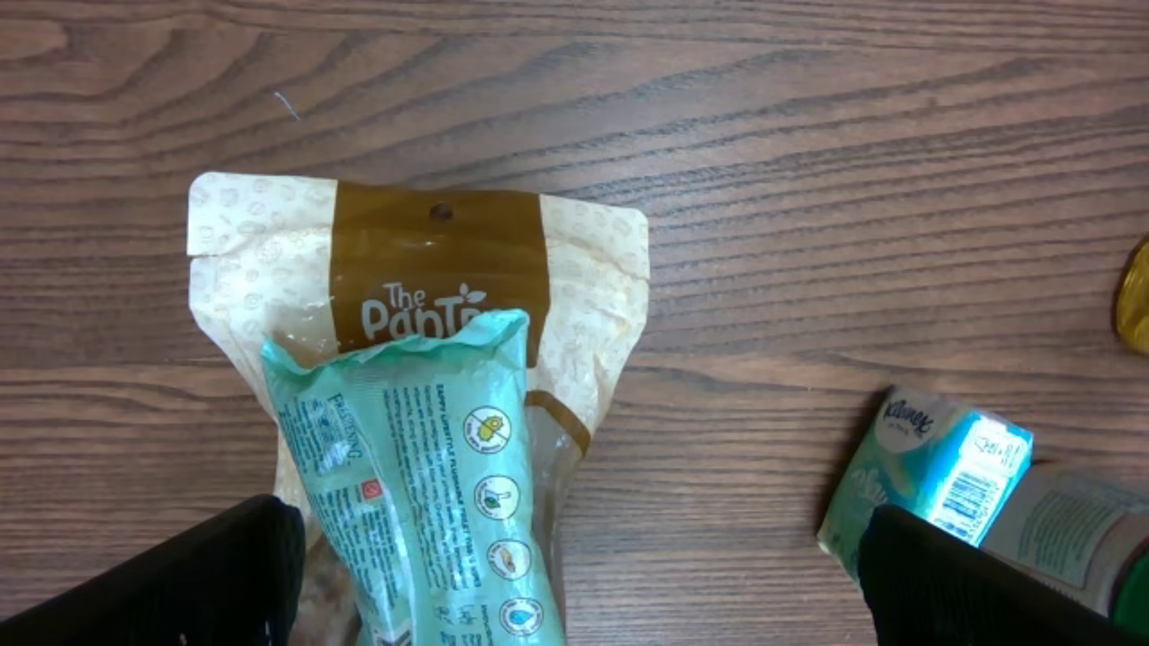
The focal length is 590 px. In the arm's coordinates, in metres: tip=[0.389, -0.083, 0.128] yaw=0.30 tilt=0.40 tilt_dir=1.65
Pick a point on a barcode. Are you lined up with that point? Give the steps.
Barcode: pixel (986, 483)
Spot straight below the gripper: (545, 404)
Error right in the picture: about 0.144 m
Error up in the picture: about -0.024 m
Picture right, in the arm's axes = (cos(yaw), sin(yaw)) = (cos(0.30), sin(0.30)) = (0.955, 0.296)
Picture up, in the arm's axes = (-sin(yaw), cos(yaw)) = (-0.296, 0.955)
Move = error right * picture right + error up * picture up = 0.144 * (0.955, 0.296) + (-0.024) * (-0.296, 0.955) = (0.145, 0.020) m
New position = tip + move = (0.389, -0.083) + (0.145, 0.020) = (0.534, -0.063) m
Length of the move = sqrt(0.145^2 + 0.020^2) = 0.146 m
Lined up (within 0.02 m)? 0.146 >= 0.02, so no
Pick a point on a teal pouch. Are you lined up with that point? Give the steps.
Teal pouch: pixel (433, 503)
Spot straight below the gripper: (545, 404)
Error right in the picture: about -0.031 m
Error up in the picture: about -0.020 m
Picture right, in the arm's axes = (cos(yaw), sin(yaw)) = (cos(0.30), sin(0.30)) = (0.955, 0.296)
Picture up, in the arm's axes = (-sin(yaw), cos(yaw)) = (-0.296, 0.955)
Move = error right * picture right + error up * picture up = -0.031 * (0.955, 0.296) + (-0.020) * (-0.296, 0.955) = (-0.024, -0.028) m
New position = tip + move = (0.389, -0.083) + (-0.024, -0.028) = (0.365, -0.111) m
Length of the move = sqrt((-0.024)^2 + (-0.028)^2) = 0.037 m
Lined up (within 0.02 m)? 0.037 >= 0.02, so no
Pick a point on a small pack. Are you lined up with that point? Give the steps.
Small pack: pixel (898, 471)
Spot straight below the gripper: (545, 404)
Error right in the picture: about 0.127 m
Error up in the picture: about -0.025 m
Picture right, in the arm's axes = (cos(yaw), sin(yaw)) = (cos(0.30), sin(0.30)) = (0.955, 0.296)
Picture up, in the arm's axes = (-sin(yaw), cos(yaw)) = (-0.296, 0.955)
Move = error right * picture right + error up * picture up = 0.127 * (0.955, 0.296) + (-0.025) * (-0.296, 0.955) = (0.129, 0.014) m
New position = tip + move = (0.389, -0.083) + (0.129, 0.014) = (0.518, -0.069) m
Length of the move = sqrt(0.129^2 + 0.014^2) = 0.130 m
Lined up (within 0.02 m)? 0.130 >= 0.02, so no
